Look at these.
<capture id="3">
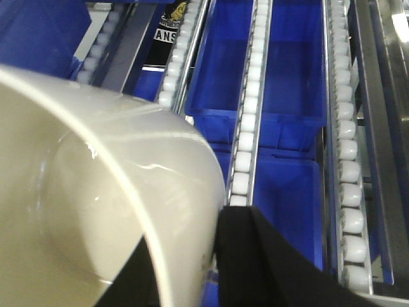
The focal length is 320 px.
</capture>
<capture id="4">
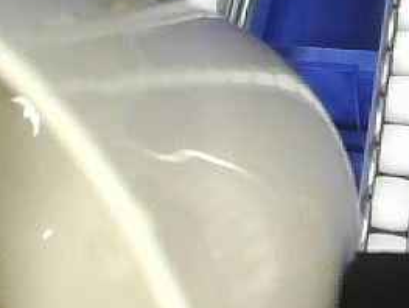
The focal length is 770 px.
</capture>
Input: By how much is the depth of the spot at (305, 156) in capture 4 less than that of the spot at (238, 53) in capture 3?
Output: 93.1 cm
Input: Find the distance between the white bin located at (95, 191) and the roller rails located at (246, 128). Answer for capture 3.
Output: 37.5 cm
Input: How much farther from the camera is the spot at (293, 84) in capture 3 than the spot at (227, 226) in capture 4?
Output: 87.0 cm
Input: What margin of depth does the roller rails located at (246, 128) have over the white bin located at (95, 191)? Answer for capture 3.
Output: 35.1 cm
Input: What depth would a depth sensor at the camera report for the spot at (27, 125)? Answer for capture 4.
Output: 16.2 cm
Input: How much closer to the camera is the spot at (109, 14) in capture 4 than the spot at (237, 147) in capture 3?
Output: 39.7 cm
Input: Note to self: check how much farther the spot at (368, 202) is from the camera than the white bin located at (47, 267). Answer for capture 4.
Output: 27.7 cm
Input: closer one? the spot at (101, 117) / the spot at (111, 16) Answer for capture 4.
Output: the spot at (101, 117)
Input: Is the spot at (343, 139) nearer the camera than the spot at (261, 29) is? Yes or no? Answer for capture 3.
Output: yes
